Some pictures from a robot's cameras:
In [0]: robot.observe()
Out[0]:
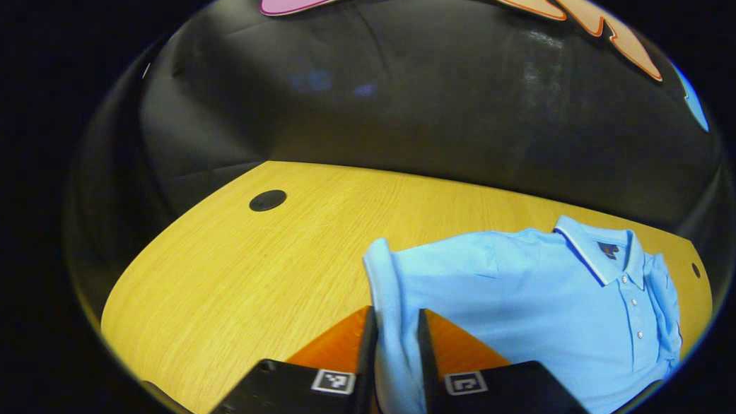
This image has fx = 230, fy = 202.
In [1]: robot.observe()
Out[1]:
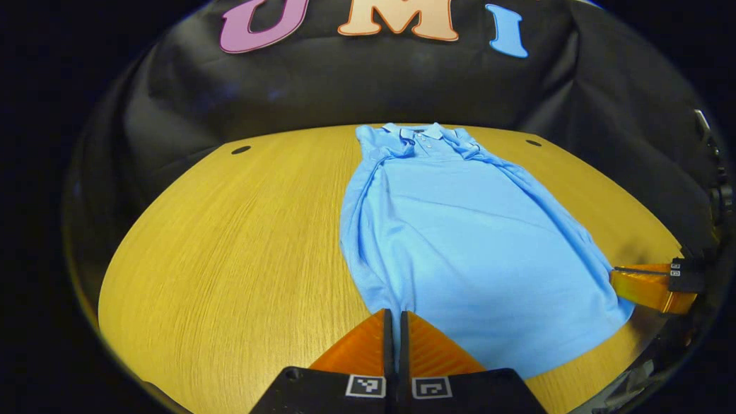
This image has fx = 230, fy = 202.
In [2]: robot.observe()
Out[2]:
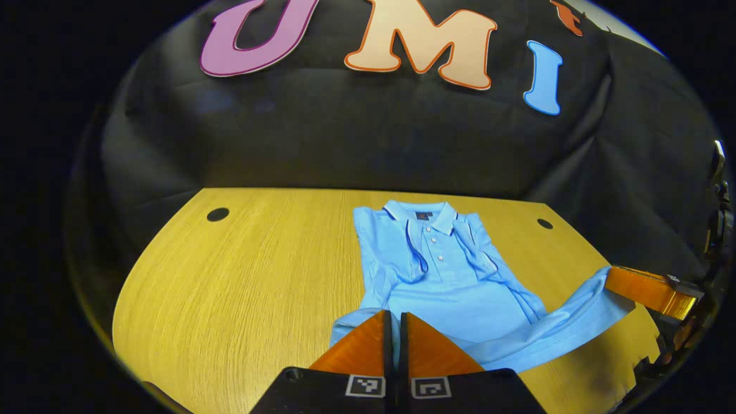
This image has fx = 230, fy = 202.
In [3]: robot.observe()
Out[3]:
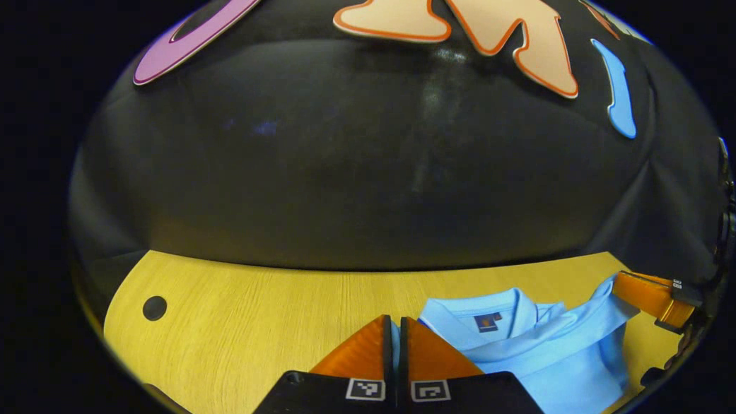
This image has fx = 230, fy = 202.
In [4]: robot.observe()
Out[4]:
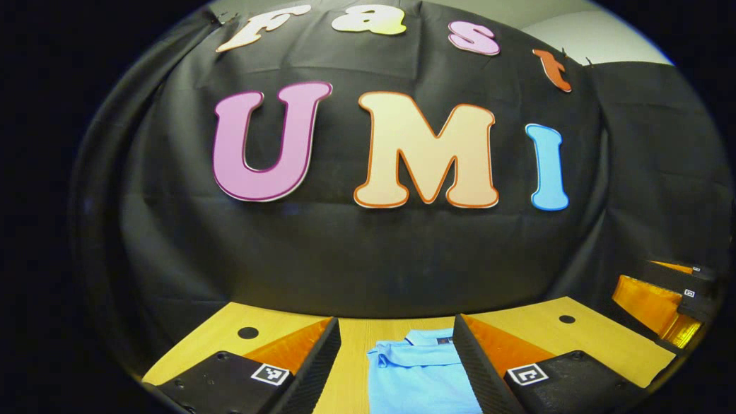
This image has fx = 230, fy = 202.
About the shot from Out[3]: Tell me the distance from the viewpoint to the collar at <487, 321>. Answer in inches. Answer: 8.0 inches.
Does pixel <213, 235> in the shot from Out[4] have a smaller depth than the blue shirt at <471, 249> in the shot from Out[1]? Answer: No.
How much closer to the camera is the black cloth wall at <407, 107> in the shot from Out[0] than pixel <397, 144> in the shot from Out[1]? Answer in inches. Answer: 6.9 inches.
